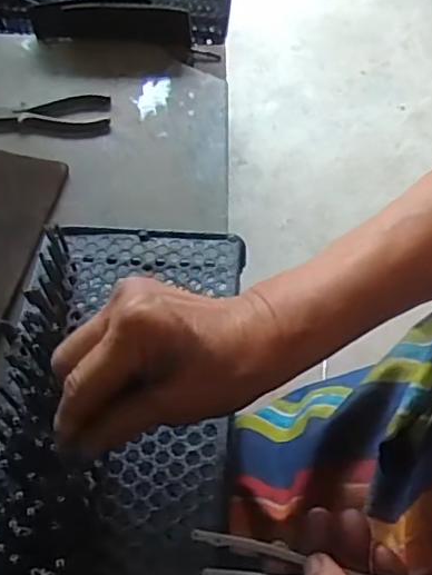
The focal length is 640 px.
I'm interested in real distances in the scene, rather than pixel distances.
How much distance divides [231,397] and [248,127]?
46.34 inches

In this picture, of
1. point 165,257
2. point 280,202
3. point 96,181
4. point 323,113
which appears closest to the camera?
point 165,257

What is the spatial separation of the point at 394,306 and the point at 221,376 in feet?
0.329

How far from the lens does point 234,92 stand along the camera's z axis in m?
1.484

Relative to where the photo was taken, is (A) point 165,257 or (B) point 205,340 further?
(A) point 165,257

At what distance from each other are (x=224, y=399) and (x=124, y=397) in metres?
0.048

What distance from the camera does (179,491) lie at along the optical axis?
0.363m

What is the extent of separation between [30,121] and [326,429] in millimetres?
434

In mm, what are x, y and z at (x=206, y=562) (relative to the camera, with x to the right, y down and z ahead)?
(-5, 140, 336)

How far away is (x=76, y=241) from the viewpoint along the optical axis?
1.550 ft

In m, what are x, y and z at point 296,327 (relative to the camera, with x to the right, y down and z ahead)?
(0.040, 0.020, 0.321)

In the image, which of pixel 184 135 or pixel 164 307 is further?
pixel 184 135

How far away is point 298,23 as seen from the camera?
1.641m

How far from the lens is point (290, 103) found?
1.469 metres

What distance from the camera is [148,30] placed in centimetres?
71.4

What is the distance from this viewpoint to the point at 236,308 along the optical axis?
0.330m

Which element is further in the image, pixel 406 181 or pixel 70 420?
pixel 406 181

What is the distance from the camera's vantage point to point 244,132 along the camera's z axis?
140.6 centimetres

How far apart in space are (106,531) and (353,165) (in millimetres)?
1112

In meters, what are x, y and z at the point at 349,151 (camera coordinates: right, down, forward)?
(0.282, -0.289, 1.363)

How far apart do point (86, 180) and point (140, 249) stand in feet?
0.568

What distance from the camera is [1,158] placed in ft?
1.971

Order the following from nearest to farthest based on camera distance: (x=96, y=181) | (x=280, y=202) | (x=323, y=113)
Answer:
(x=96, y=181) < (x=280, y=202) < (x=323, y=113)
